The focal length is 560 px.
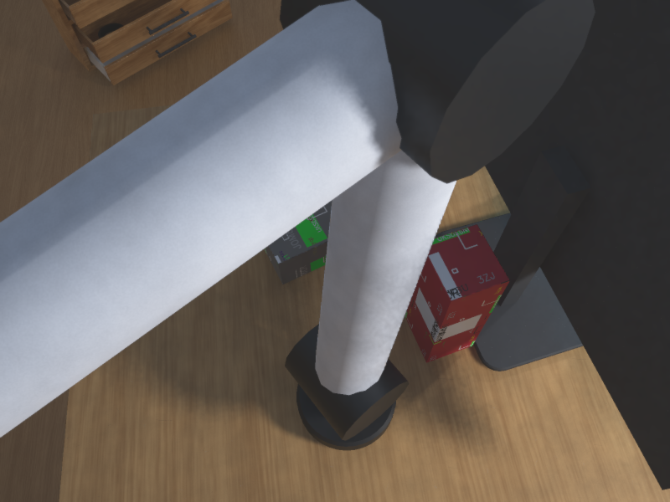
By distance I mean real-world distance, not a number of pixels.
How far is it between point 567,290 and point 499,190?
0.549ft

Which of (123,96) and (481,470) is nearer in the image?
(481,470)

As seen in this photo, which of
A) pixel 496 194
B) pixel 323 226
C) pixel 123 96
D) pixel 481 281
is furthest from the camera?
pixel 123 96

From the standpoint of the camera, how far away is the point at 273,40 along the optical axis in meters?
0.233

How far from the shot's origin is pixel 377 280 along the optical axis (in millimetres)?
377

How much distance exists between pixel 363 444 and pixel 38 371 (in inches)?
20.29

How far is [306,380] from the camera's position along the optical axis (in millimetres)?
598

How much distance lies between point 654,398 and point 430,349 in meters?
0.250

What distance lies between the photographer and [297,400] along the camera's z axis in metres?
0.692

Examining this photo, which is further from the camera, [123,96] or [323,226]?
[123,96]

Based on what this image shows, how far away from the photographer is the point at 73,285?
0.683 feet

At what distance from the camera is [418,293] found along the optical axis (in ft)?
2.215

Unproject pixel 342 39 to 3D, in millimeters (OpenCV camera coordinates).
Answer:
(3, -83, 220)

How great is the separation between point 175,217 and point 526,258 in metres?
0.527

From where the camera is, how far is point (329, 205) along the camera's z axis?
793mm

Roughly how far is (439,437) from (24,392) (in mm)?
569

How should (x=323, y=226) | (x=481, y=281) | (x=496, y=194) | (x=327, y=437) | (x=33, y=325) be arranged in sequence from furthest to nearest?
(x=496, y=194), (x=323, y=226), (x=327, y=437), (x=481, y=281), (x=33, y=325)

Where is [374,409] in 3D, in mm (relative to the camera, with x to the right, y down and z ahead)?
(42, 167, 589)

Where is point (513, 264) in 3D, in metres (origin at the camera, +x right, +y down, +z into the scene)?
(0.221, 0.017, 0.694)

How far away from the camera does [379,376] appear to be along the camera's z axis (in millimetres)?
563

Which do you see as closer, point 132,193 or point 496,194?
point 132,193

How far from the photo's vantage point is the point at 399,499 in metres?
0.665

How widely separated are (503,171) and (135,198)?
1.915 ft
